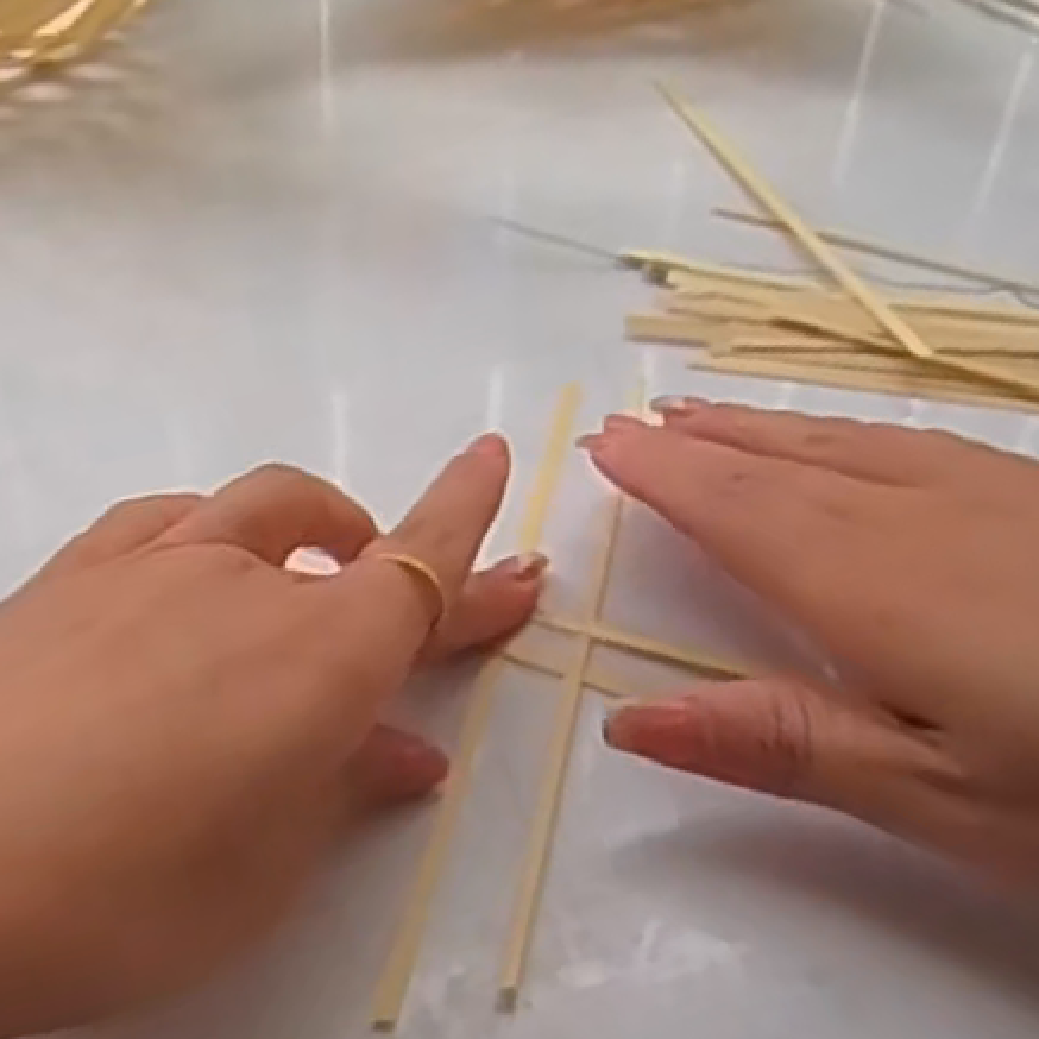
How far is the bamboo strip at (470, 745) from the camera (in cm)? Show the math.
Edges: (575, 388), (378, 1031)
Physical size ≈ 13.7 cm
Size in the image = sqrt((575 - 378)^2 + (1031 - 388)^2) = 673 px
Focal length ≈ 1400 px
Distance from the camera = focal length * physical size / size in the image = 1400 * 13.7 / 673 = 28.5 cm
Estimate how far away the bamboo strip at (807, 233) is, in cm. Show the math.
Edges: (664, 99), (929, 361)
Physical size ≈ 10.7 cm
Size in the image = sqrt((929 - 664)^2 + (361 - 99)^2) = 373 px
Distance from the camera = focal length * physical size / size in the image = 1400 * 10.7 / 373 = 40.2 cm
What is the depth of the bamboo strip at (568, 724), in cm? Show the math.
Edges: (622, 501), (511, 1011)
Physical size ≈ 10.7 cm
Size in the image = sqrt((622 - 511)^2 + (1011 - 501)^2) = 522 px
Distance from the camera = focal length * physical size / size in the image = 1400 * 10.7 / 522 = 28.7 cm
